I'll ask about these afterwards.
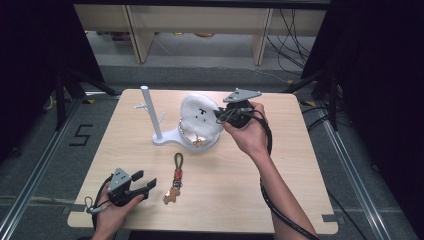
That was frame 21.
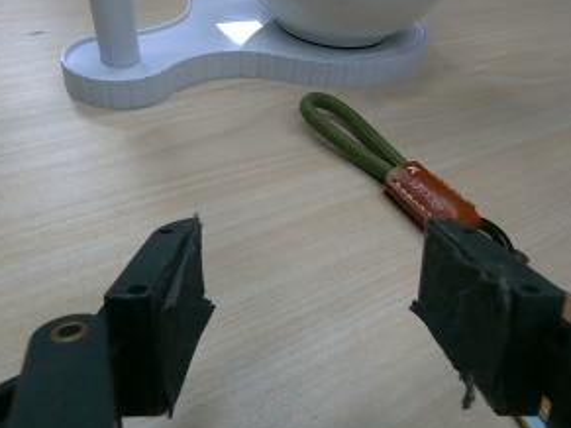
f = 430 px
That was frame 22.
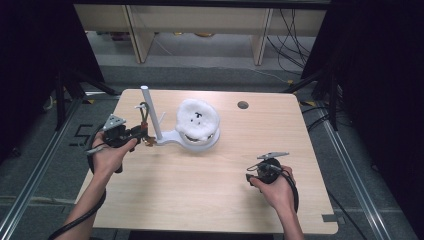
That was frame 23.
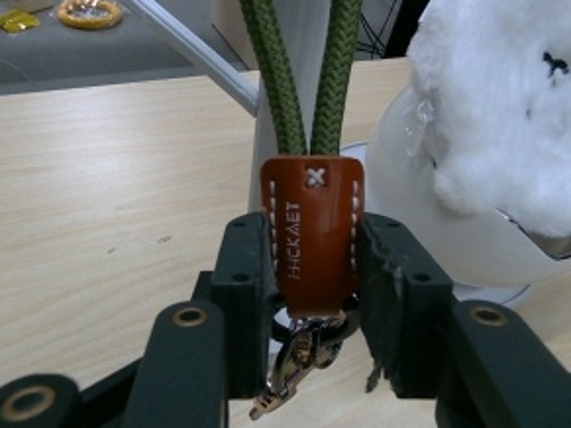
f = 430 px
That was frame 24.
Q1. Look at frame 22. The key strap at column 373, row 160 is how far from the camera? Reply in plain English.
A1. 8 inches, roughly.

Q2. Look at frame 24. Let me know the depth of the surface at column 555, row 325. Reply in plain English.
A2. It's 10 inches away.

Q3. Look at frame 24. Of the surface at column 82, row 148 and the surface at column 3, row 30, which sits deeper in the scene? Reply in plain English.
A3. That's the surface at column 3, row 30.

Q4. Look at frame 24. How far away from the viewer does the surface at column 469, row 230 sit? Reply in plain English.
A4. I'd estimate 8 inches.

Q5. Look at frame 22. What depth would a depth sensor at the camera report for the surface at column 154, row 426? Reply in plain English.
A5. That's 4 inches.

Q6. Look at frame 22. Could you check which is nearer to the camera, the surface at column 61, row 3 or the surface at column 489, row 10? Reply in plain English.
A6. The surface at column 61, row 3.

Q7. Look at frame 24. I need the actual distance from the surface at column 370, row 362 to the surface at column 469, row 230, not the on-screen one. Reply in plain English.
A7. They're about 4 inches apart.

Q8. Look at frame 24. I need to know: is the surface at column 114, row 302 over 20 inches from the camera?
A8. no

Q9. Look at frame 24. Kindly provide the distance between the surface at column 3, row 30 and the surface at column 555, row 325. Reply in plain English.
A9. About 95 inches.

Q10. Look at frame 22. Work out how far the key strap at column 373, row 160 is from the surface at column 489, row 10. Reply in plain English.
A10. Around 12 inches, point to point.

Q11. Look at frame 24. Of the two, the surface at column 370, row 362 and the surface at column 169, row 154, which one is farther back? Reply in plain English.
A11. It's the surface at column 169, row 154.

